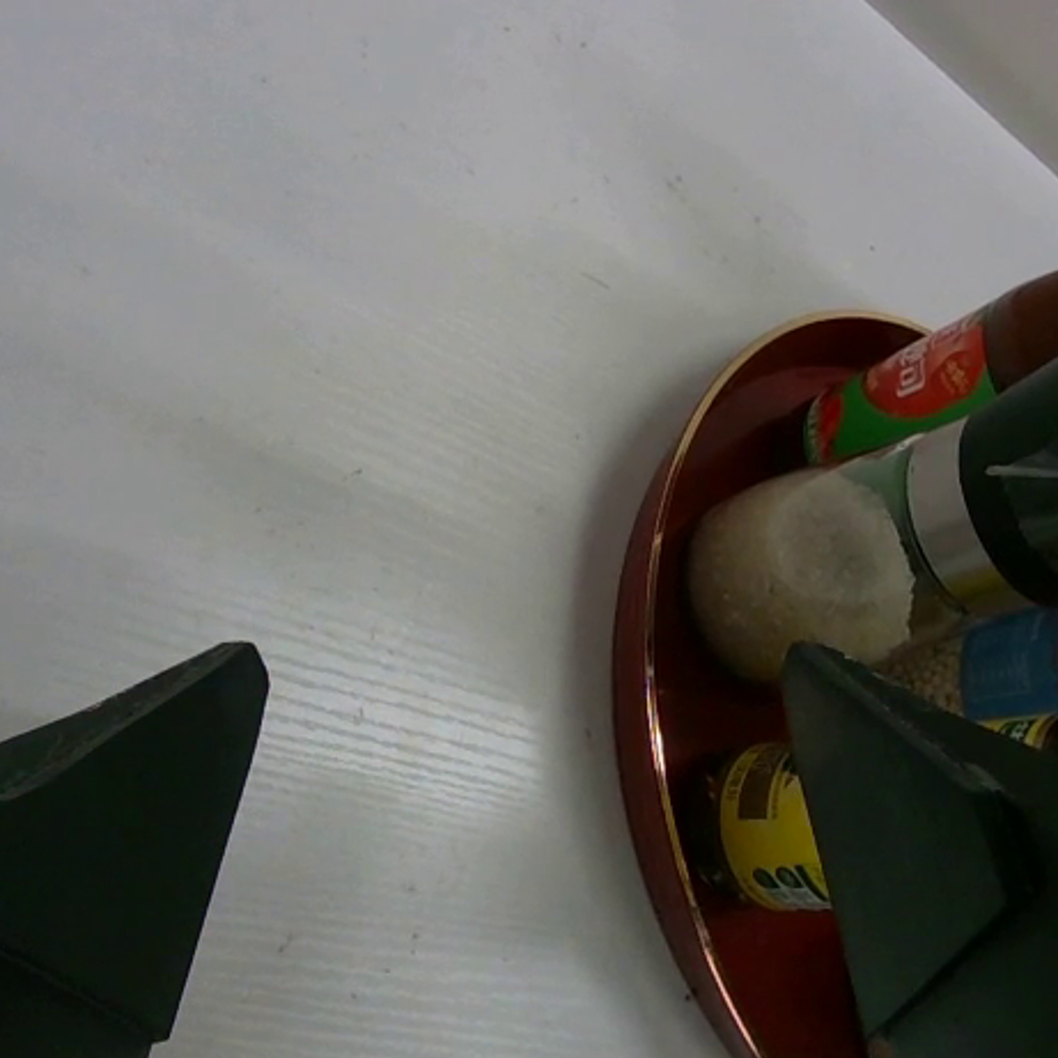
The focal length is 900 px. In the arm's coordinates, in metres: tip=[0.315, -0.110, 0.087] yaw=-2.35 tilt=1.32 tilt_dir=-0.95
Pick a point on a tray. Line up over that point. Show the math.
Tray: at (765, 974)
Going straight down, the gripper lands at: (348, 734)
Error right in the picture ≈ 0.127 m
Error up in the picture ≈ -0.055 m
Picture right, in the arm's axes = (cos(yaw), sin(yaw)) = (cos(-2.35), sin(-2.35)) = (-0.703, -0.711)
Picture up, in the arm's axes = (-sin(yaw), cos(yaw)) = (0.711, -0.703)
Move = error right × picture right + error up × picture up = 0.127 × (-0.703, -0.711) + (-0.055) × (0.711, -0.703) = (-0.128, -0.052) m
Target = tip + move = (0.315, -0.110) + (-0.128, -0.052) = (0.187, -0.162) m
Distance to move = √((-0.128)² + (-0.052)²) = 0.138 m
Lined up before the move (within 0.02 m)? 0.138 ≥ 0.02, so no
